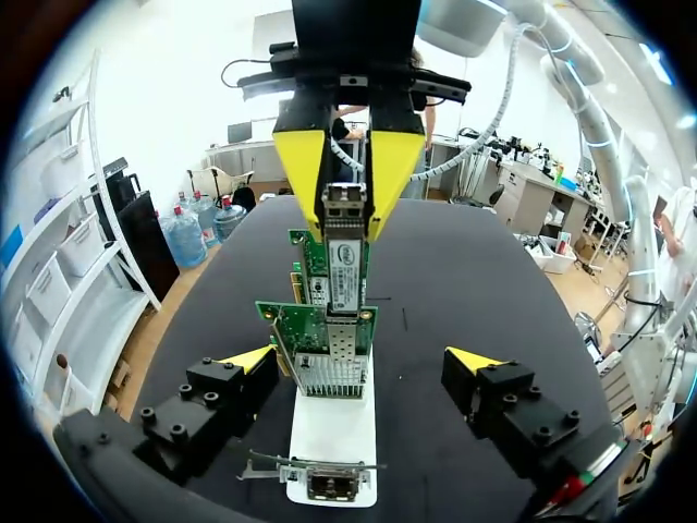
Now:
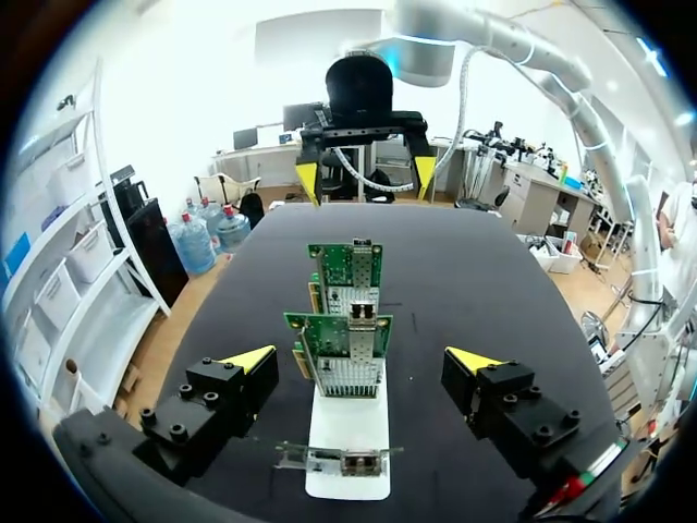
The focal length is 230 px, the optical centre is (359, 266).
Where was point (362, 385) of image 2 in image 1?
[345, 384]
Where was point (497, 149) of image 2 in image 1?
[492, 148]
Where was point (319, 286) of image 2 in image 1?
[302, 276]
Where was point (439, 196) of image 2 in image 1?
[433, 194]
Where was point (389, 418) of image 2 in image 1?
[376, 420]
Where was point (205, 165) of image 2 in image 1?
[199, 158]
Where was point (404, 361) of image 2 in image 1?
[393, 359]
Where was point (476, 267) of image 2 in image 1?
[470, 263]
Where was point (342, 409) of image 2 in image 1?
[325, 410]
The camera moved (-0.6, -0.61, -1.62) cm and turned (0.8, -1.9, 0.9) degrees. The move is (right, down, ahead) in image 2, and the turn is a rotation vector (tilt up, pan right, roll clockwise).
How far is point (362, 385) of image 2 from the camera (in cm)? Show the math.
In image 1: (345, 384)
Lens distortion: too large to triangulate
Estimated depth ≈ 18.2 cm
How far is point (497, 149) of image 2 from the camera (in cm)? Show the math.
In image 1: (492, 148)
Lens distortion: too large to triangulate
Estimated depth ≈ 167.1 cm
